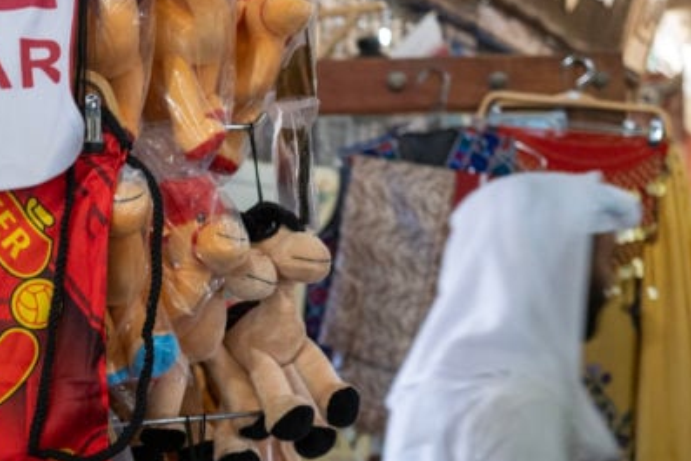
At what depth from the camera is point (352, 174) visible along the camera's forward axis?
293cm

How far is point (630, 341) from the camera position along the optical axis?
2.90m

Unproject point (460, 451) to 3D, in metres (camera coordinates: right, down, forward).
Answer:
(0.20, 0.39, 2.29)

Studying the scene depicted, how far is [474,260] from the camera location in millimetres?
2528

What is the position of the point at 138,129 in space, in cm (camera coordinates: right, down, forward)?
(-21, -10, 128)

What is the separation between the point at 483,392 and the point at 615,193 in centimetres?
62

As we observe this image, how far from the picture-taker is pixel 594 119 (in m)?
3.11

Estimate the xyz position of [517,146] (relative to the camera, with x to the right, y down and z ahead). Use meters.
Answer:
(0.38, -0.19, 2.88)

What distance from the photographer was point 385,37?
357 cm

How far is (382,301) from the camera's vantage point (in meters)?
2.91

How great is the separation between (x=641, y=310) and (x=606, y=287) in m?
0.19

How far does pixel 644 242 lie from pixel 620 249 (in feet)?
0.31

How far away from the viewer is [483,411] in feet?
7.39

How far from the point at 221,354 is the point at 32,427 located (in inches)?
11.9

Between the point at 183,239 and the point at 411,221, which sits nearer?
the point at 183,239

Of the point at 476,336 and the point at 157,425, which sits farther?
the point at 476,336

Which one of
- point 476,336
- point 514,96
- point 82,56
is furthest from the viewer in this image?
point 514,96

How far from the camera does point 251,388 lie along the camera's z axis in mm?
1410

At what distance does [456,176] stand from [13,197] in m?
1.78

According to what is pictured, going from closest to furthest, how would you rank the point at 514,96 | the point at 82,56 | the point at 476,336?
1. the point at 82,56
2. the point at 476,336
3. the point at 514,96

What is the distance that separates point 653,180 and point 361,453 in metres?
0.89

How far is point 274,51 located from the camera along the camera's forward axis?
1.38 meters

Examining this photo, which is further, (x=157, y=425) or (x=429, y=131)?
(x=429, y=131)
